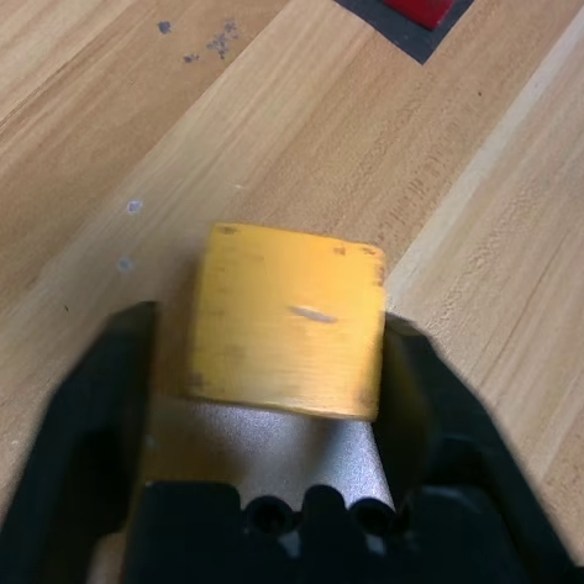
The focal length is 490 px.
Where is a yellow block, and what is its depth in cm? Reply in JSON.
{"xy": [289, 315], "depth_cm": 10.3}
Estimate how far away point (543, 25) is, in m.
0.169
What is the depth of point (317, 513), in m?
0.061
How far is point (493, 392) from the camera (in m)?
0.139
